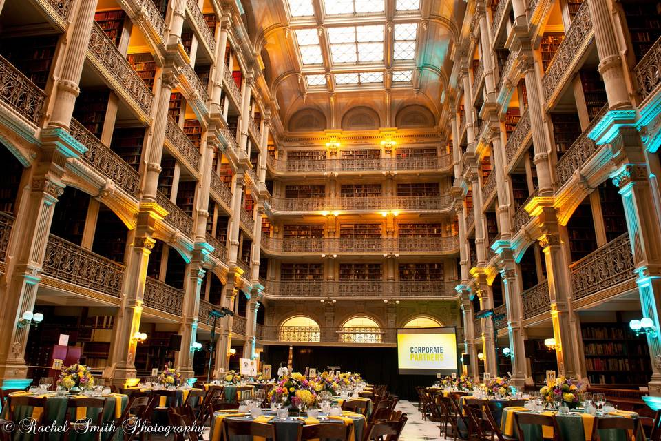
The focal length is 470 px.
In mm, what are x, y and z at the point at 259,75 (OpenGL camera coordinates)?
(-2972, 6104, -19609)

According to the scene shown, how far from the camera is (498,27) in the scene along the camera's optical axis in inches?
527

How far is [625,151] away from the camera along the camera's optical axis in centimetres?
649

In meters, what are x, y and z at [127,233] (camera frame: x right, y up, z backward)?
(-4.81, -0.30, -11.00)

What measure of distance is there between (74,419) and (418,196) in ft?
61.8

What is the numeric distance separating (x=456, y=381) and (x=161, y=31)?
37.3 ft

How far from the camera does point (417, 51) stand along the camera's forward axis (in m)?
20.6

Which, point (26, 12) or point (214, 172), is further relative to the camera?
point (214, 172)

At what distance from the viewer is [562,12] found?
954 cm

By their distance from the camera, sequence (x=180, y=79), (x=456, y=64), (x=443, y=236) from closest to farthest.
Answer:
(x=180, y=79), (x=456, y=64), (x=443, y=236)

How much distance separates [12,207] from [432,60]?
18.1 meters

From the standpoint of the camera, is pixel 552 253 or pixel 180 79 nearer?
pixel 552 253

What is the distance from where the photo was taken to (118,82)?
9438 millimetres

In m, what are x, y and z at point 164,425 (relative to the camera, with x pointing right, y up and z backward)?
(-2.88, -3.56, -8.10)

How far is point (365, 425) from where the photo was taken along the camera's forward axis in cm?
499

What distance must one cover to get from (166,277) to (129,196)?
4.71 meters

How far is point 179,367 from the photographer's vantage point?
38.7 feet

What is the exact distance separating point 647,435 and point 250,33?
58.3 ft

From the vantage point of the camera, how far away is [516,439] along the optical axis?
19.0 ft

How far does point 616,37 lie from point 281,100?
61.0ft

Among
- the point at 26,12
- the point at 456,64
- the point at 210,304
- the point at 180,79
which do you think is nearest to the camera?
the point at 26,12

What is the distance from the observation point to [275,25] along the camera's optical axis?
1888 cm

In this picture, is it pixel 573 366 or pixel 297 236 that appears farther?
pixel 297 236
